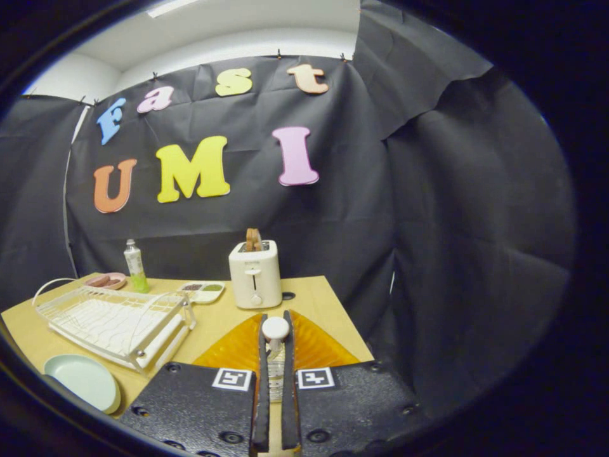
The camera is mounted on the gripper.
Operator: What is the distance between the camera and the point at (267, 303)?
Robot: Looks like 470 millimeters.
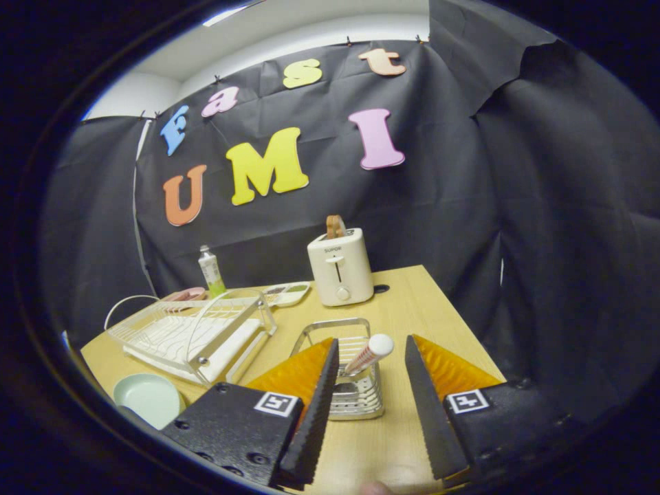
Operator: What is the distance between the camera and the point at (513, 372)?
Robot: Looks like 507 millimeters.
